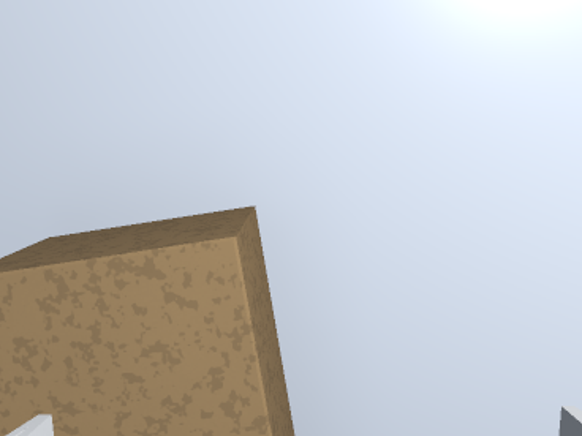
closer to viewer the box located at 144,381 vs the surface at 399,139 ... The box located at 144,381.
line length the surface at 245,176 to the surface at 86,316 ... 8.0 cm.
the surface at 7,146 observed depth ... 21.6 cm.
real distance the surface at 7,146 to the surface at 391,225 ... 14.0 cm.
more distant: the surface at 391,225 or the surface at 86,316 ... The surface at 391,225.
